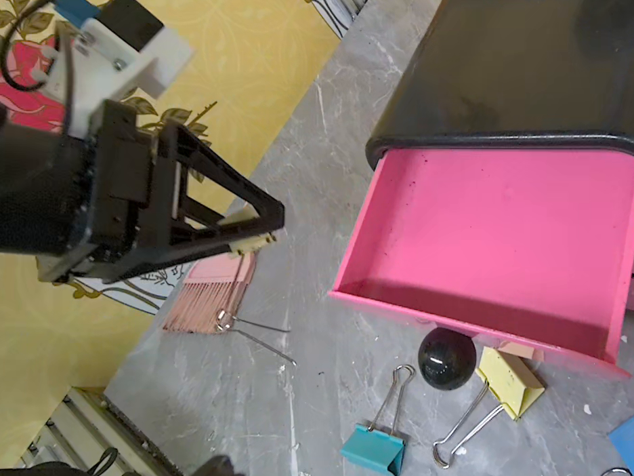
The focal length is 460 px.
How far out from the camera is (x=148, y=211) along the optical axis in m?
0.255

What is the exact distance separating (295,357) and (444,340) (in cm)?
29.4

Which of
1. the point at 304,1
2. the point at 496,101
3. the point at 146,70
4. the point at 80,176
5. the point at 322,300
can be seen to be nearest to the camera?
the point at 496,101

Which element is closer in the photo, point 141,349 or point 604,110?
point 604,110

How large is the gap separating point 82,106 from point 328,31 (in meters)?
0.685

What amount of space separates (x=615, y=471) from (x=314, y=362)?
0.945 ft

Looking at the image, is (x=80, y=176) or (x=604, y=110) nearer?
(x=604, y=110)

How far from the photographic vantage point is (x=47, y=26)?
0.664 m

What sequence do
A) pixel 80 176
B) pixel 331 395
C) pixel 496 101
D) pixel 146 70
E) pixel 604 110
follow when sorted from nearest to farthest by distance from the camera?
1. pixel 604 110
2. pixel 496 101
3. pixel 80 176
4. pixel 146 70
5. pixel 331 395

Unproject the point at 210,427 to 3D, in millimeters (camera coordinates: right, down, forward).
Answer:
(-97, 179, 524)

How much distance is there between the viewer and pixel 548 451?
294 millimetres

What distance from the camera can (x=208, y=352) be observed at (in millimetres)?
590

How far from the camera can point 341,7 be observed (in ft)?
2.884

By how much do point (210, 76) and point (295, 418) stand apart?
1.716 ft

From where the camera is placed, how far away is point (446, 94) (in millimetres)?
261

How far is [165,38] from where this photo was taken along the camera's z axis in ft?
0.991

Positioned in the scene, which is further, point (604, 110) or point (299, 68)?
point (299, 68)

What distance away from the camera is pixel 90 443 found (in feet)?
2.086

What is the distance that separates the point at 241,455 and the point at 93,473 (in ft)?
0.639

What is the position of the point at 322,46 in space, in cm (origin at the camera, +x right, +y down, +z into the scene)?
(1.9, -33.5, 87.6)

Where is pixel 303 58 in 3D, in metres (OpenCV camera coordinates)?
(-0.014, -0.303, 0.857)

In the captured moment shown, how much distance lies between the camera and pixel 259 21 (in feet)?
2.649

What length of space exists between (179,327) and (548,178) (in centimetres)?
51.9
